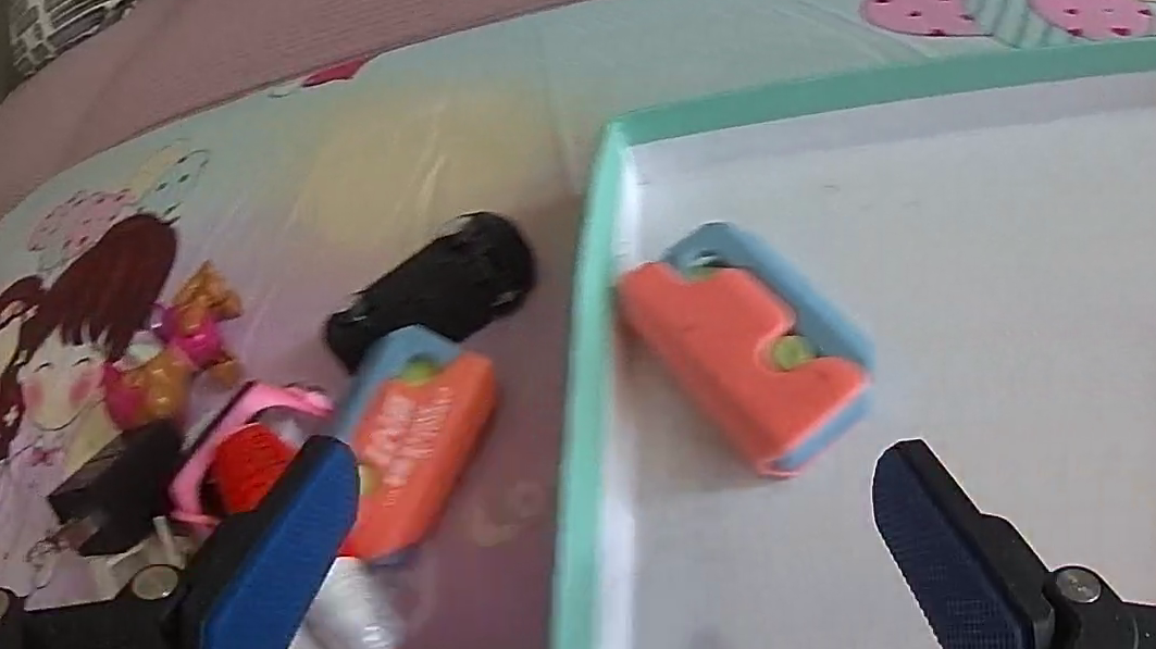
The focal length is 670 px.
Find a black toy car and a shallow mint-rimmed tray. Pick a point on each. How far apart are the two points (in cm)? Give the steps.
Black toy car: at (474, 273), depth ≈ 21.4 cm
Shallow mint-rimmed tray: at (1047, 234), depth ≈ 17.3 cm
Difference in the image plane ≈ 17.8 cm
Depth difference = 21.4 - 17.3 = 4.1 cm
Straight-line distance = √(difference in the image plane² + depth difference²) = √(17.8² + 4.1²) = 18.3 cm
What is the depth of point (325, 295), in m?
0.250
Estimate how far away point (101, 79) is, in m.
0.668
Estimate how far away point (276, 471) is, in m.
0.155
